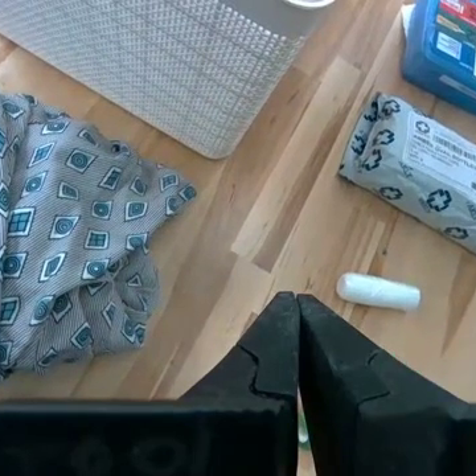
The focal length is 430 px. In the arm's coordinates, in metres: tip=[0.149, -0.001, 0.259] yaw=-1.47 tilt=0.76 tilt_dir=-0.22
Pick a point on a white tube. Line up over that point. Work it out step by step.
White tube: pixel (365, 290)
Going straight down, the gripper lands at: (178, 376)
Gap right in the picture ≈ 0.164 m
Gap up in the picture ≈ 0.079 m
Picture right, in the arm's axes = (cos(yaw), sin(yaw)) = (cos(-1.47), sin(-1.47)) = (0.101, -0.995)
Picture up, in the arm's axes = (-sin(yaw), cos(yaw)) = (0.995, 0.101)
Move = gap right × picture right + gap up × picture up = 0.164 × (0.101, -0.995) + 0.079 × (0.995, 0.101) = (0.095, -0.155) m
Goal = tip + move = (0.149, -0.001) + (0.095, -0.155) = (0.244, -0.156) m
Length of the move = √(0.095² + (-0.155)²) = 0.182 m
Lined up before the move (within 0.02 m)? 0.182 ≥ 0.02, so no
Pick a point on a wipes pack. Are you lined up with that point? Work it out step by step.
Wipes pack: pixel (411, 160)
Going straight down, the gripper lands at: (178, 376)
Gap right in the picture ≈ 0.209 m
Gap up in the picture ≈ 0.207 m
Picture right, in the arm's axes = (cos(yaw), sin(yaw)) = (cos(-1.47), sin(-1.47)) = (0.101, -0.995)
Picture up, in the arm's axes = (-sin(yaw), cos(yaw)) = (0.995, 0.101)
Move = gap right × picture right + gap up × picture up = 0.209 × (0.101, -0.995) + 0.207 × (0.995, 0.101) = (0.227, -0.187) m
Goal = tip + move = (0.149, -0.001) + (0.227, -0.187) = (0.376, -0.188) m
Length of the move = √(0.227² + (-0.187)²) = 0.294 m
Lined up (within 0.02 m)? 0.294 ≥ 0.02, so no
